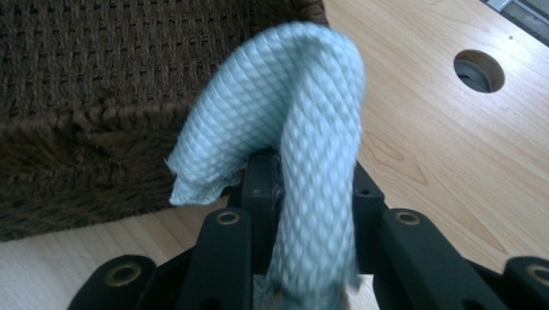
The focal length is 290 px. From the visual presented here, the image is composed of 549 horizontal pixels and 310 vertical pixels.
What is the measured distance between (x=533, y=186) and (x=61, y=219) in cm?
33.6

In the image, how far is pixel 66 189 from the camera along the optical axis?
0.408 ft

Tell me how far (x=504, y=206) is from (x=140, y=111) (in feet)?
0.858

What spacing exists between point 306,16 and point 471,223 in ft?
0.655

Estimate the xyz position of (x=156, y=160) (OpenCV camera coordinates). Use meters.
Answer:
(-0.041, 0.002, 0.098)

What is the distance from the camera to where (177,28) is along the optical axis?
24.7 cm

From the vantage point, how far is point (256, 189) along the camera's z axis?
3.07 inches

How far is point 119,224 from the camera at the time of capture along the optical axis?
18.9 centimetres

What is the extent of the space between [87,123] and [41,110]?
0.562 feet

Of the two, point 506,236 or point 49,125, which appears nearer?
point 49,125

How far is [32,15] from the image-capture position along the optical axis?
0.238 metres

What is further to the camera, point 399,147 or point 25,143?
point 399,147

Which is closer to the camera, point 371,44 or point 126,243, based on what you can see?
point 126,243

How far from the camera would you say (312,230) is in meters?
0.069

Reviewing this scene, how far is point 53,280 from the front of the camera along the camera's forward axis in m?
0.174

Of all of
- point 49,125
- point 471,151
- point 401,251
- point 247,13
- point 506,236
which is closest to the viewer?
point 401,251

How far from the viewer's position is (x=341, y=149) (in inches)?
2.82

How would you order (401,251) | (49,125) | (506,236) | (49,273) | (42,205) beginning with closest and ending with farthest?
(401,251) < (49,125) < (42,205) < (49,273) < (506,236)

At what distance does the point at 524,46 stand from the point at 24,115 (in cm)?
44.4

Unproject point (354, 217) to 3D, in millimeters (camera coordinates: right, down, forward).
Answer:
(21, 17, 77)

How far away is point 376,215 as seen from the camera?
0.251 ft

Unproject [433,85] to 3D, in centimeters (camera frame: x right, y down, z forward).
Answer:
(14.2, -6.3, 25.6)

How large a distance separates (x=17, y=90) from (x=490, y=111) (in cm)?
38.5
